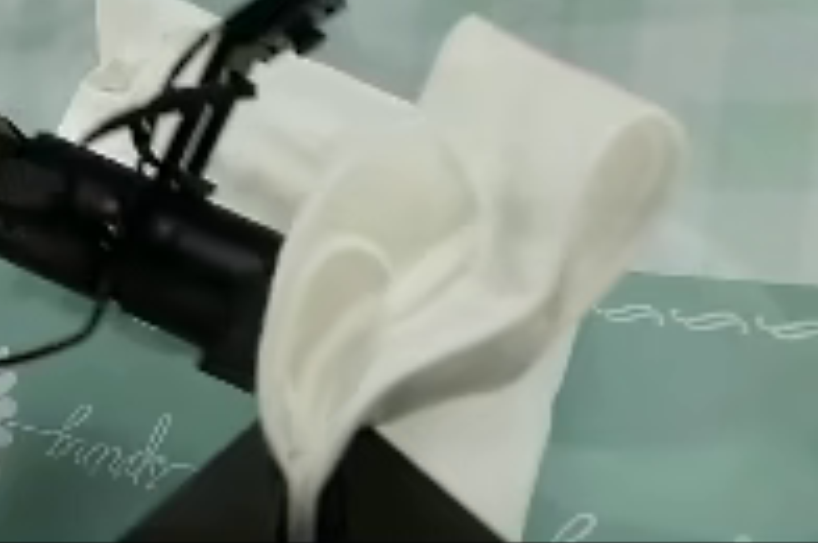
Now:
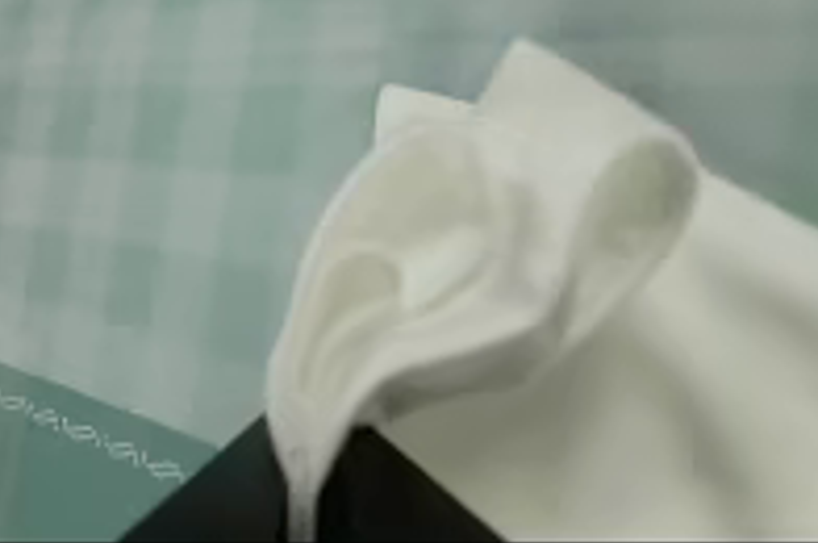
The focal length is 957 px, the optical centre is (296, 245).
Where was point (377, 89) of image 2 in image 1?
out of view
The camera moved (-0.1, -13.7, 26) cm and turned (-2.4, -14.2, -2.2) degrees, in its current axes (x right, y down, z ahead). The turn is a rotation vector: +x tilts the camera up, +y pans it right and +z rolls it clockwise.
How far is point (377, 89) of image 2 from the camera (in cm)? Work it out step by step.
Match in image 1: out of view, so can't triangulate
Depth by eye ≈ 38.5 cm
